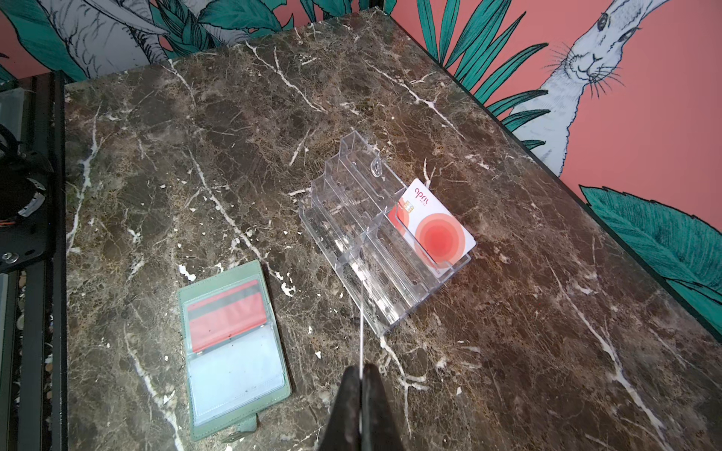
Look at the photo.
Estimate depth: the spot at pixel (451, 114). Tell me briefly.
It's roughly 0.483 meters from the lens.
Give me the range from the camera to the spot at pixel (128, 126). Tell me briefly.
The spot at pixel (128, 126) sits about 0.447 meters away.
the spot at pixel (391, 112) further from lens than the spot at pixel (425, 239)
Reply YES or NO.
YES
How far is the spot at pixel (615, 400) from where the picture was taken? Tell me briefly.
It's 0.286 meters away.
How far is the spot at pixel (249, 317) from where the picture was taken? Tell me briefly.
0.306 meters or so.
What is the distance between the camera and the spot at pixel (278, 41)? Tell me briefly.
Estimated at 0.573 meters.
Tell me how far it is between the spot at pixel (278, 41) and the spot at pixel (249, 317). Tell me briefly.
0.571 meters
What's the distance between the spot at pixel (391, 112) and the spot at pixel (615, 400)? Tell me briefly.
0.495 meters
